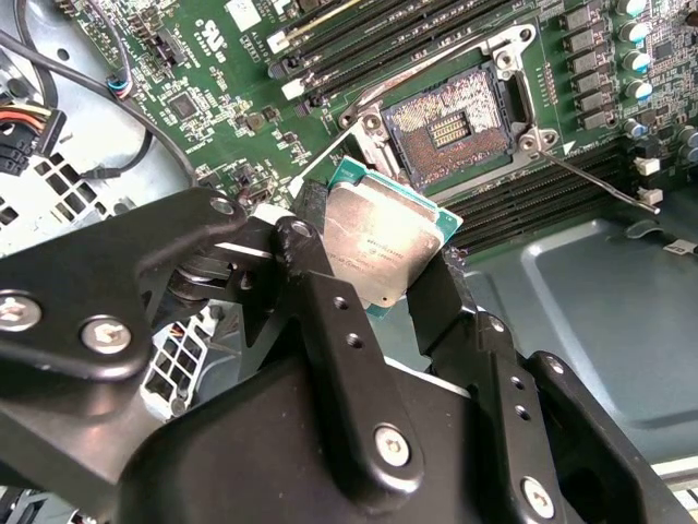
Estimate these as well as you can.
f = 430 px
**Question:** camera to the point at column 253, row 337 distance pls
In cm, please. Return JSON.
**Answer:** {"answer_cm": 11.6}

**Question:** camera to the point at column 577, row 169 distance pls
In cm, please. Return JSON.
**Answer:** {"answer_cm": 24.2}

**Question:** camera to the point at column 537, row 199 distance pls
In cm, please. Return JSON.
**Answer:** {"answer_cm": 25.3}

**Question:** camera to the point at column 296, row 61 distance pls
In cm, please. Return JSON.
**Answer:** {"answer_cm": 20.6}

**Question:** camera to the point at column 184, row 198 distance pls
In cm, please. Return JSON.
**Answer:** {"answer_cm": 10.0}

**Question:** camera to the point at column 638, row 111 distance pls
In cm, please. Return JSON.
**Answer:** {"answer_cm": 22.2}

